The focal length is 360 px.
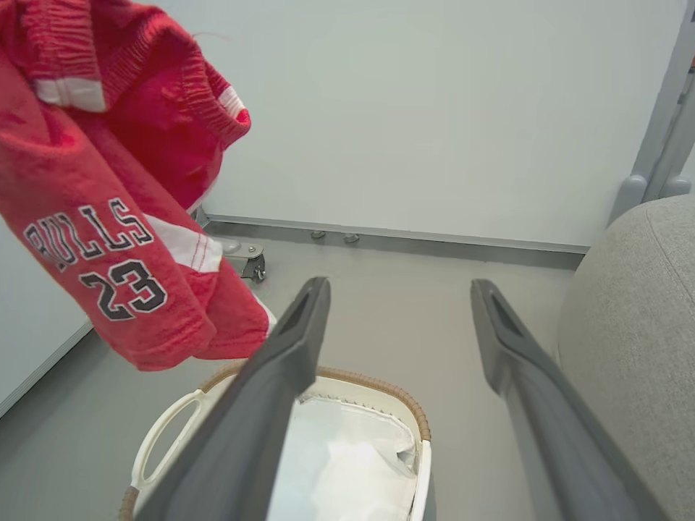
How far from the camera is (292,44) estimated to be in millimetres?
604

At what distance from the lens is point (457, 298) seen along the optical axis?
694 mm

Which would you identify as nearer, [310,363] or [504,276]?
[310,363]

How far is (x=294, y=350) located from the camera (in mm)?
83

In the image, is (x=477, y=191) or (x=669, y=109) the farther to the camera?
(x=477, y=191)

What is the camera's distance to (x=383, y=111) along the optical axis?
0.625 m

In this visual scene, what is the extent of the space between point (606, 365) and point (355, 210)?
22.52 inches

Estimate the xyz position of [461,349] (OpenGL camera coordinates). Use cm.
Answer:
(19.8, -15.6, -60.1)

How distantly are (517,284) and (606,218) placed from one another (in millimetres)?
201

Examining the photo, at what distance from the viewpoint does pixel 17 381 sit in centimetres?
58.5

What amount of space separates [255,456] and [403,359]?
1.872 feet

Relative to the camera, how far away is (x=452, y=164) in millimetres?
642

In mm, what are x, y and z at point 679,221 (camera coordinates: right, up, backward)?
(308, 36, -293)

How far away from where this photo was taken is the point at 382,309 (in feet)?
2.316

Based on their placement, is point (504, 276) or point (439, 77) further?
point (504, 276)

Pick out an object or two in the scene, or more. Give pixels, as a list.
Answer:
- held garment [90,217]
- basket [156,441]

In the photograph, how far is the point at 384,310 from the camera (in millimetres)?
702

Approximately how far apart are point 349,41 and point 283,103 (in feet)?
0.569
